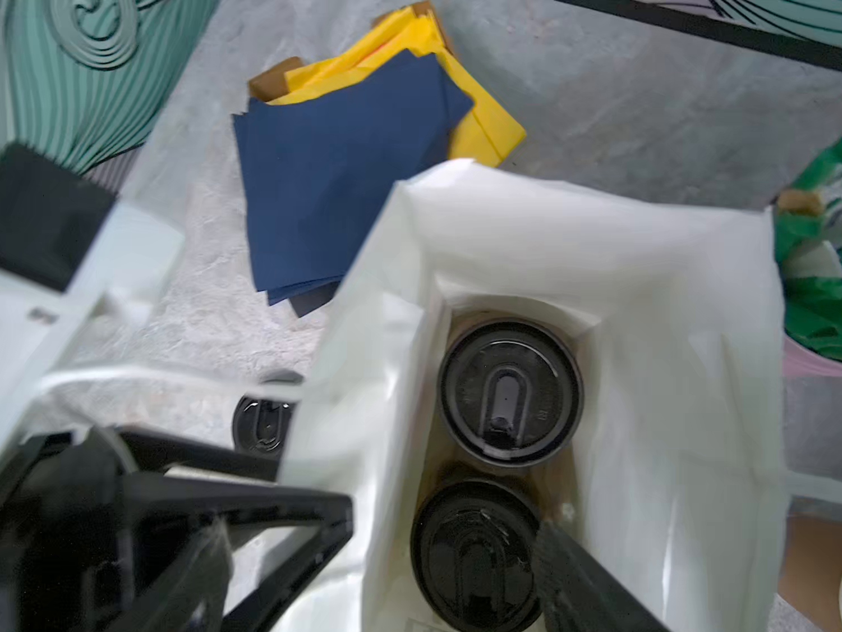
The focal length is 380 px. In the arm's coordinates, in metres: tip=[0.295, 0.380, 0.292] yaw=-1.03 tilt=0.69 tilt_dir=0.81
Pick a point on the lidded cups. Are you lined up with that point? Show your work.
Lidded cups: at (509, 396)
Spot straight below the gripper: (439, 445)
Error right in the picture ~ 0.052 m
Error up in the picture ~ 0.039 m
Picture right, in the arm's axes = (cos(yaw), sin(yaw)) = (cos(-1.03), sin(-1.03)) = (0.515, -0.857)
Picture up, in the arm's axes = (-sin(yaw), cos(yaw)) = (0.857, 0.515)
Move = error right * picture right + error up * picture up = 0.052 * (0.515, -0.857) + 0.039 * (0.857, 0.515) = (0.060, -0.024) m
Target = tip + move = (0.295, 0.380) + (0.060, -0.024) = (0.355, 0.356) m
Distance to move = sqrt(0.060**2 + (-0.024)**2) = 0.065 m
Lined up (within 0.02 m)? 0.065 >= 0.02, so no
